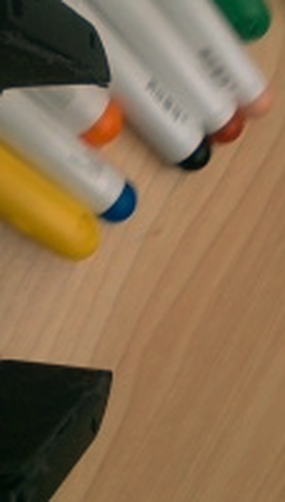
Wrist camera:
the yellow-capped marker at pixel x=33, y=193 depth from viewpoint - 145mm.
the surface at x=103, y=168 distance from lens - 155mm.
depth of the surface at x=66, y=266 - 171mm.
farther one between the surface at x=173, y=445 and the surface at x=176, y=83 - The surface at x=173, y=445.
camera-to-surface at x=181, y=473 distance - 214mm.
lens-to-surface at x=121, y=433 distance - 195mm.
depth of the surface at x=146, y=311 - 190mm.
